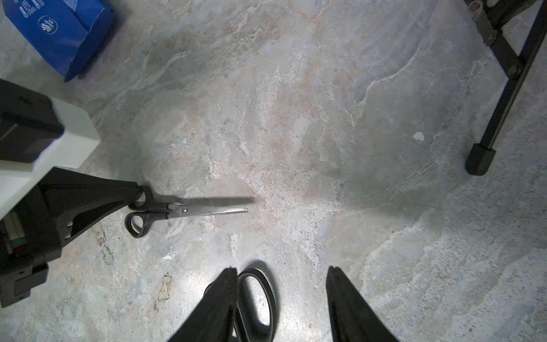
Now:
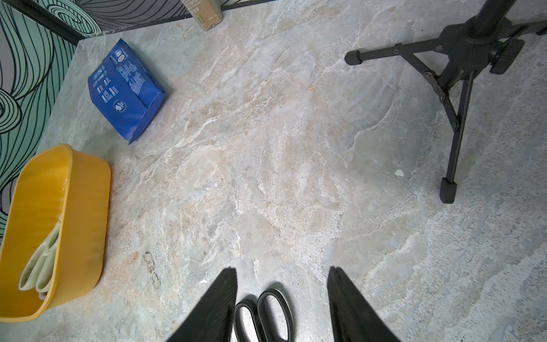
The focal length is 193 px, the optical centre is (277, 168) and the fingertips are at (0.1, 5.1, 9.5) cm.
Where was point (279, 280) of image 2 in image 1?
[261, 259]
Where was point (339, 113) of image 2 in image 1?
[349, 56]
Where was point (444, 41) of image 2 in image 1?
out of view
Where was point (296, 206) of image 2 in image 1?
[286, 171]
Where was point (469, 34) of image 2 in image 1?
out of view
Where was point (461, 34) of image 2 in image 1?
out of view
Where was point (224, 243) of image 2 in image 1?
[194, 213]
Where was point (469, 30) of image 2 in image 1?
out of view
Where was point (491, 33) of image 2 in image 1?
out of view
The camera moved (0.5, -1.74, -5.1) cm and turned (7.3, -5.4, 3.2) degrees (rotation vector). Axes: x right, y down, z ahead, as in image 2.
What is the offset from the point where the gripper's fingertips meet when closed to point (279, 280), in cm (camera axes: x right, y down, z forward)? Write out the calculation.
In image 1: (261, 259)
Lens distortion: small, but non-square pixels can throw off triangulation
Depth: about 22.5 cm
Right of the camera: about 0.2 cm
Down from the camera: about 12.2 cm
Offset = (right, down, depth) - fingertips = (0.2, 12.2, 22.5) - (0.1, 5.1, 9.5) = (0.1, 7.1, 13.0) cm
Would closing now pinch that exact spot? no
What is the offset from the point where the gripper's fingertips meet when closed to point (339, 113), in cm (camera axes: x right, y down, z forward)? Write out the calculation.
In image 1: (349, 56)
Lens distortion: small
Without the rotation = (349, 56) rotated by (-7.3, 5.4, -3.2) degrees = (359, 79)
Parallax in y = 79 - 113 = -34 px
Pixels from centre = 79 - 168 = -89 px
Depth = (focal length * move down - pixels from centre * move ahead) / parallax = (193 * (-1.74) - (-89) * (-5.1)) / (-34) = (-335.82 - 453.9) / (-34) = -789.72 / (-34) = 23.2 cm
Right of the camera: about 7.5 cm
Down from the camera: about -6.2 cm
Offset = (right, down, depth) - fingertips = (7.5, -6.2, 23.2) - (0.1, 5.1, 9.5) = (7.4, -11.3, 13.7) cm
Would closing now pinch that exact spot? no
